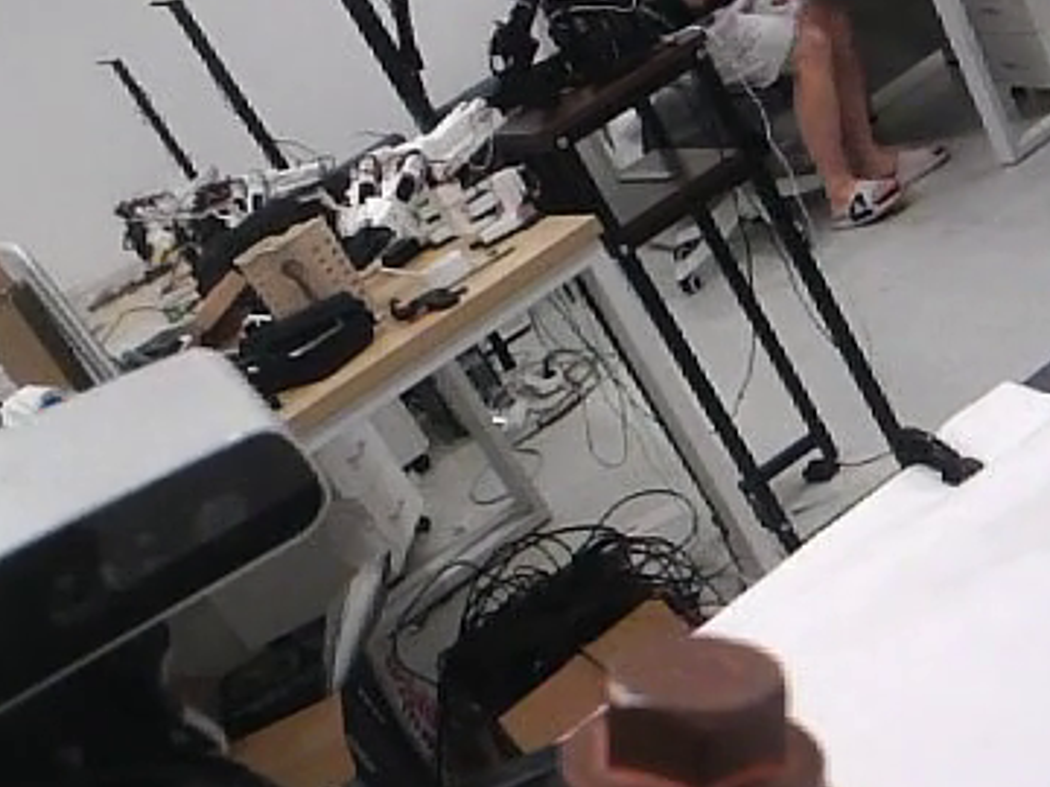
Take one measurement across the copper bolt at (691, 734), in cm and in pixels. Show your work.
Physical span ≈ 1.9 cm
Edges: (573, 734), (809, 734)
Span in the image = 809 - 573 = 236 px
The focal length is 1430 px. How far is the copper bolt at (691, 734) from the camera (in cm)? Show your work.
Depth = focal length · physical span / span in the image = 1430 · 1.9 / 236 = 11.5 cm
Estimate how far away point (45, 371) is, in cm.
197.5
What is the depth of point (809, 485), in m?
2.592
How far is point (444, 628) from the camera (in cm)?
279.9
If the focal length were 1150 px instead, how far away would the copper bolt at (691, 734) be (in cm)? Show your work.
Depth = focal length · physical span / span in the image = 1150 · 1.9 / 236 = 9.3 cm
